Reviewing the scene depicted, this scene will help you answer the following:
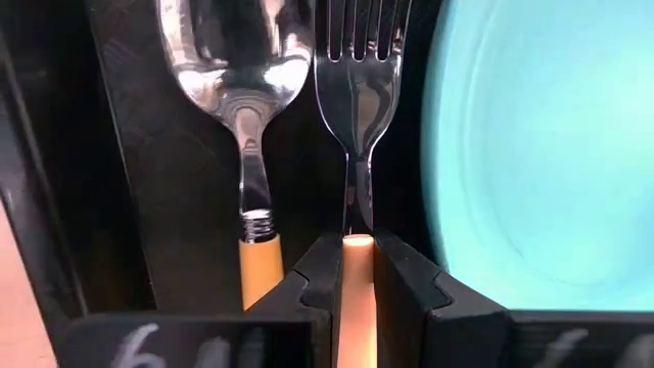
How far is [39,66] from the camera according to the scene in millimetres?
79

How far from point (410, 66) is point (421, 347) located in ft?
0.283

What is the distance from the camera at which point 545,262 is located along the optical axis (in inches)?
5.80

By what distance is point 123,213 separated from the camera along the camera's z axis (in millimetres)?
100

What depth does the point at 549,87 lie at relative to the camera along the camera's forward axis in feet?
0.410

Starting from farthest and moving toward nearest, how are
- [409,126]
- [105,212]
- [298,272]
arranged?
1. [409,126]
2. [105,212]
3. [298,272]

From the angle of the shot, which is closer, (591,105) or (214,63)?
(214,63)

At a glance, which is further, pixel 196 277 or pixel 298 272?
pixel 196 277

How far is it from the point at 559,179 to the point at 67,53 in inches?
6.94

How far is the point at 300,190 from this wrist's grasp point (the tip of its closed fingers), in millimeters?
27

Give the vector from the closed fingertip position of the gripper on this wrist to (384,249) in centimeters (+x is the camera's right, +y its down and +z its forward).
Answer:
(0.5, -0.2, -2.1)

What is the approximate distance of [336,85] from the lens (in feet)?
0.313

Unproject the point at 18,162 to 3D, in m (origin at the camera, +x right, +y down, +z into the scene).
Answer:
(-0.073, -0.006, 0.077)

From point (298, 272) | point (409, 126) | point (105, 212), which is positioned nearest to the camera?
point (298, 272)

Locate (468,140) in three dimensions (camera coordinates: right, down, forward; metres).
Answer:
(0.048, -0.016, 0.113)

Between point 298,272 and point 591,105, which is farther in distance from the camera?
point 591,105

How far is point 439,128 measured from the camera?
89 millimetres

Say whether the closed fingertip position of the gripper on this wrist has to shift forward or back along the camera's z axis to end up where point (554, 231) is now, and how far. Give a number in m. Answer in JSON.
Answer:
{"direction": "forward", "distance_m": 0.036}

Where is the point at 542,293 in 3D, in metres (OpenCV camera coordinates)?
(0.096, 0.048, 0.148)

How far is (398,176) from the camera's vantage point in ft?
0.403

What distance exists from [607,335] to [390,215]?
90 mm

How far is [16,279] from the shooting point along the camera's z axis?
101 millimetres

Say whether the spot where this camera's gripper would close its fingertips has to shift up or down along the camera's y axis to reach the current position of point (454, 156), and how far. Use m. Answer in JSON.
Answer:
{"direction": "up", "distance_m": 0.028}

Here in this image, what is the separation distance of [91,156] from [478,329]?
102 millimetres

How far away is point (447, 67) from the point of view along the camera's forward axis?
8.7cm

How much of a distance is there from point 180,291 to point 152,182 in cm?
3.9

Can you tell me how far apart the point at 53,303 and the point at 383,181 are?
0.104 metres
